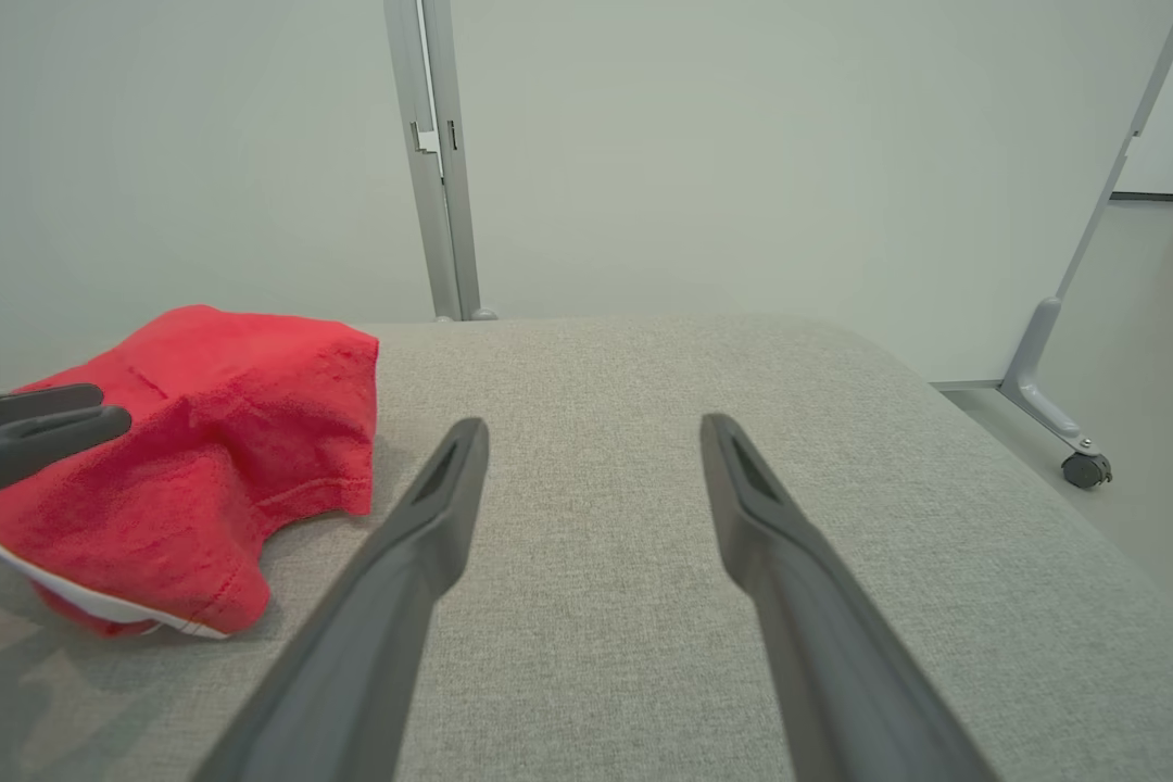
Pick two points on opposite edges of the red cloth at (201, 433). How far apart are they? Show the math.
Actual size ≈ 13.4 cm
Opposite edges: (131, 603), (250, 315)
Size in pixels = √((250 − 131)² + (603 − 315)²) = 312 px
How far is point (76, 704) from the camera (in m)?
0.186
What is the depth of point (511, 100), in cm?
64.3
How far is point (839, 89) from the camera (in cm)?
65.4
